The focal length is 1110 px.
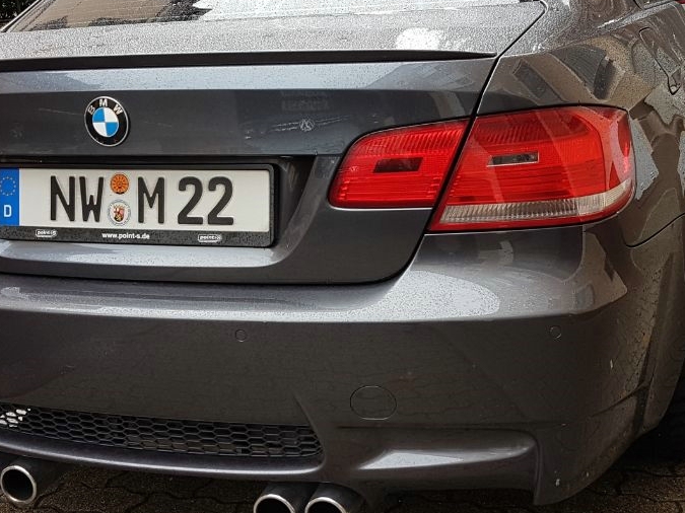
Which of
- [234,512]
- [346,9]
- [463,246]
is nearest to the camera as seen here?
[463,246]

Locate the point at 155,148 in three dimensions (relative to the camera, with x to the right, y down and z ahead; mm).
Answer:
(-351, -203, 2082)

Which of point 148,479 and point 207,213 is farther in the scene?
point 148,479

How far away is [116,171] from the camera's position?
2147mm

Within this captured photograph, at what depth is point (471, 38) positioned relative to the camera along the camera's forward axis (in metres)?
2.07

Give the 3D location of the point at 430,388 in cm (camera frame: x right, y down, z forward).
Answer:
(16, 24, 202)

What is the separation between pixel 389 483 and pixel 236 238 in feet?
1.78

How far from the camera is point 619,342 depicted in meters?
2.10

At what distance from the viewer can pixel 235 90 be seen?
2026mm

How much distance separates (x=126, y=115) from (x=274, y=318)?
0.48m

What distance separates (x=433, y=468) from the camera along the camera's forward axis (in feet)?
6.84

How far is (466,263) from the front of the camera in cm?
200

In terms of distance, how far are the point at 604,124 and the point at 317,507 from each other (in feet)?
3.00

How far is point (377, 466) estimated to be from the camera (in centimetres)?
210

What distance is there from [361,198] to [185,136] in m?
0.35

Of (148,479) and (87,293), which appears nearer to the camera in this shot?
(87,293)

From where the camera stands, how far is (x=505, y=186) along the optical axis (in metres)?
1.99

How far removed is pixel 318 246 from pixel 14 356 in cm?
68

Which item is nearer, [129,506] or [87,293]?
[87,293]

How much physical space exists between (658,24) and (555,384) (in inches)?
60.1

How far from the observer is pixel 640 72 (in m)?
2.51

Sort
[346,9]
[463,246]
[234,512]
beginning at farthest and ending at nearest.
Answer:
1. [234,512]
2. [346,9]
3. [463,246]

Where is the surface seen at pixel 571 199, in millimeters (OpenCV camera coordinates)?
(412, -103, 2010)
